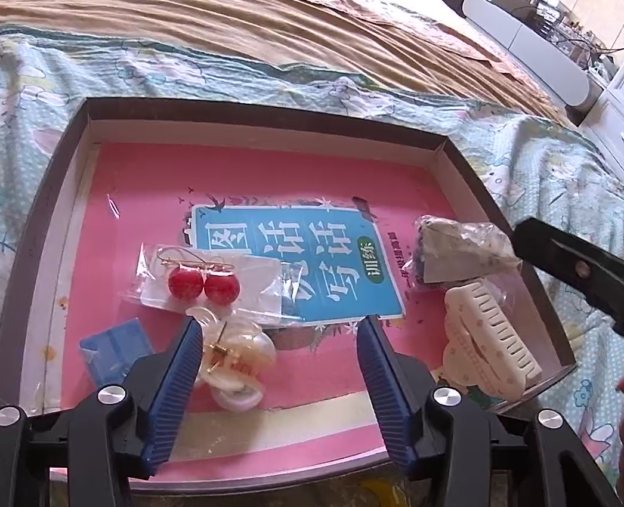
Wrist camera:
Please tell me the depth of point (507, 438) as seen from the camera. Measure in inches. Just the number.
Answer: 2.7
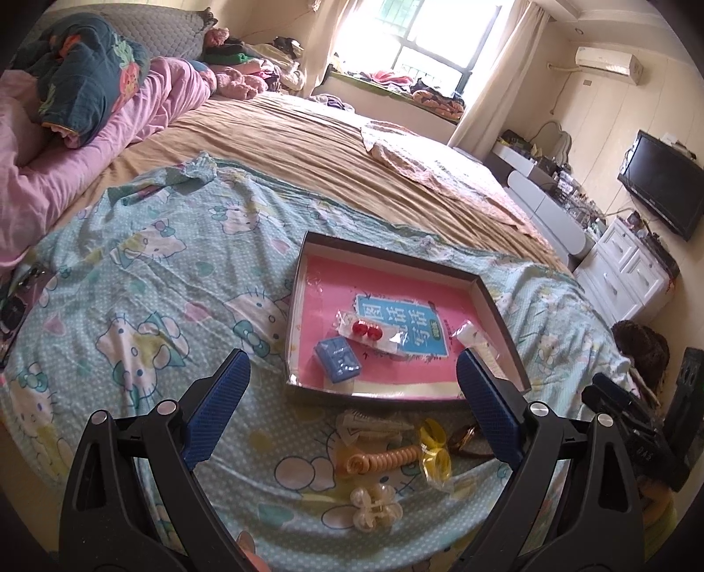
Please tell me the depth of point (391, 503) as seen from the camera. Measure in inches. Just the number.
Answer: 6.2
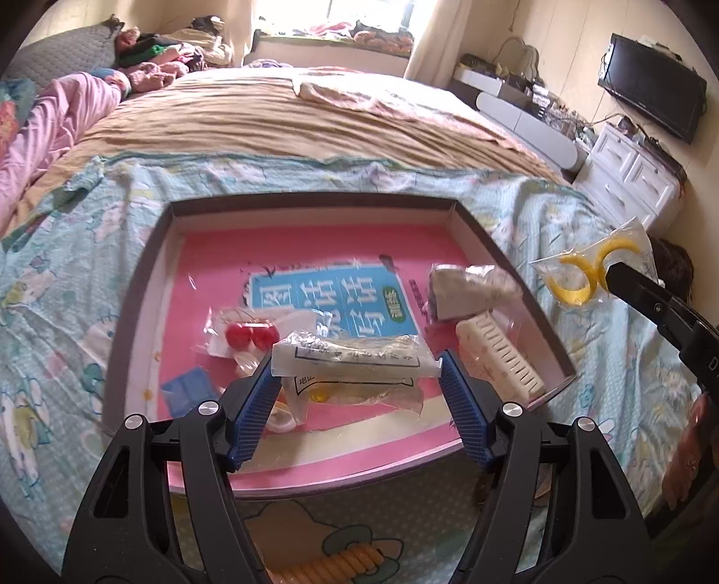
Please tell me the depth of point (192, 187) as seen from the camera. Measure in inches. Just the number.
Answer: 11.1
